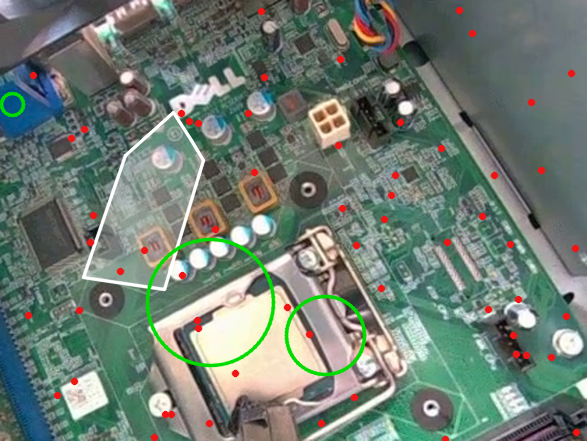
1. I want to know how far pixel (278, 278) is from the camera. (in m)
approx. 0.172 m
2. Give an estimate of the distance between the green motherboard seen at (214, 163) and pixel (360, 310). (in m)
approx. 0.067 m
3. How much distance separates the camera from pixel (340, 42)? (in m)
approx. 0.185 m
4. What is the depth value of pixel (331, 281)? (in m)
approx. 0.173 m
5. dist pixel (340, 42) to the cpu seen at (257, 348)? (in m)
approx. 0.103 m
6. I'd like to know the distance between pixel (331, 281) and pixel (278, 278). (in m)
approx. 0.016 m
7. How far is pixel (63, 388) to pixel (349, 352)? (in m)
approx. 0.093 m
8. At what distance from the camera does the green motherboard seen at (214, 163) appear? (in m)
approx. 0.182 m
